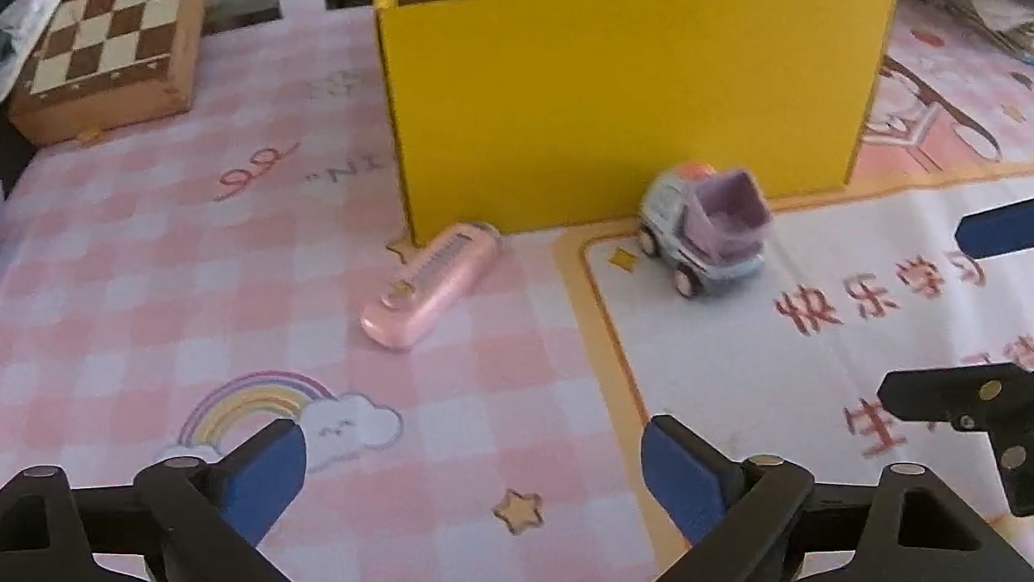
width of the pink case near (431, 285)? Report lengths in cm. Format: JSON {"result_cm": 2.7}
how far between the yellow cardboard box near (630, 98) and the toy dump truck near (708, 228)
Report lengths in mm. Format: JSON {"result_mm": 64}
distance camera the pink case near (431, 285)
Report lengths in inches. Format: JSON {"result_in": 10.5}
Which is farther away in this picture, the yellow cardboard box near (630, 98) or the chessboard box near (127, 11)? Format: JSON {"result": "chessboard box"}
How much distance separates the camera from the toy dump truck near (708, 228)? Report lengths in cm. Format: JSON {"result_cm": 24.4}
